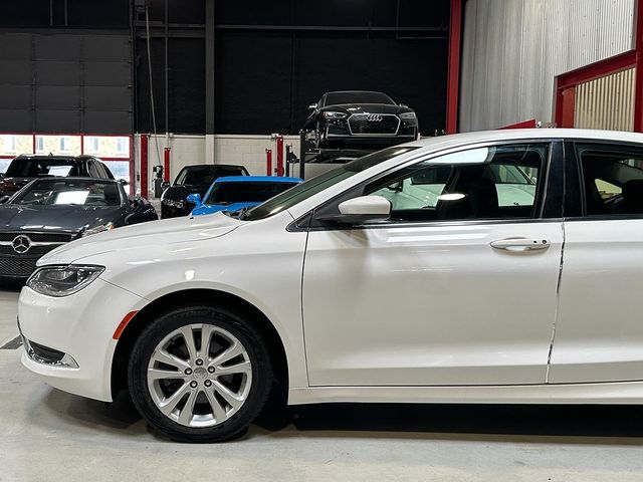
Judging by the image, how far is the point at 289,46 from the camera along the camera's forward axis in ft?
72.3

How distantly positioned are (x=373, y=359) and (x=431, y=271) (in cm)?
52

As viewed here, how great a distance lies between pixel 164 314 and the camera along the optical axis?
312 cm

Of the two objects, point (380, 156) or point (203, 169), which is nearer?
point (380, 156)

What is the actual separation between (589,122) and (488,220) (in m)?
9.23

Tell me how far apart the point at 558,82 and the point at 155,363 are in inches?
445

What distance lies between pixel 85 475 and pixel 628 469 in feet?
8.45

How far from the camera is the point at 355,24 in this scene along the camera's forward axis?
21891mm

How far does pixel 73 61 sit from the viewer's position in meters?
22.0

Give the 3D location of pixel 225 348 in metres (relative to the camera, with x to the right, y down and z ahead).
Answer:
(-0.48, 0.55, 3.18)

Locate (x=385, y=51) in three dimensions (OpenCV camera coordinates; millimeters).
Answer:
(2237, -6639, 22031)

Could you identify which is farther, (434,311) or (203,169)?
(203,169)

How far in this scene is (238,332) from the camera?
3.12 meters

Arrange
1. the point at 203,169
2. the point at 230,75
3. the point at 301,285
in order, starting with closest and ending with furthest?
the point at 301,285, the point at 203,169, the point at 230,75

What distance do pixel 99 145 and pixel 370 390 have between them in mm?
21244

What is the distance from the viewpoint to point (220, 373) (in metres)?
3.14

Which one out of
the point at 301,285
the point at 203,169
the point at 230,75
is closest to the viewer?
the point at 301,285

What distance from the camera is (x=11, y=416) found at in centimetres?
360

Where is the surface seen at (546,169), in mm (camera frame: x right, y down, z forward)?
(1152, -369, 3225)

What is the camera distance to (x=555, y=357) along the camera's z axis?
308 centimetres

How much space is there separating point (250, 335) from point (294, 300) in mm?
299

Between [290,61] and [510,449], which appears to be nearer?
[510,449]

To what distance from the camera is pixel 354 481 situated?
2855mm
